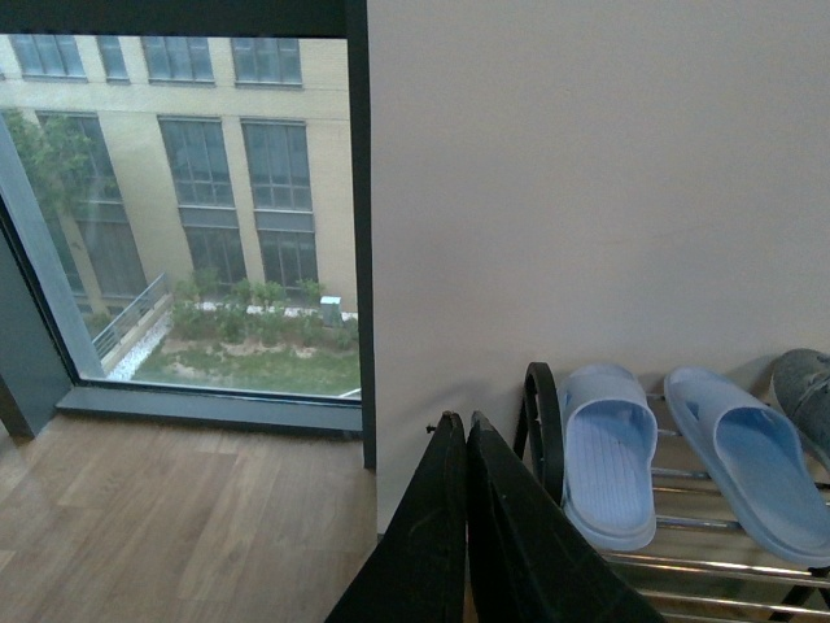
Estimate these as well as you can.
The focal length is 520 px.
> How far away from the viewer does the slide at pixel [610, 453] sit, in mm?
518 mm
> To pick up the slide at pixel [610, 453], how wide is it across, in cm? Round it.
9 cm
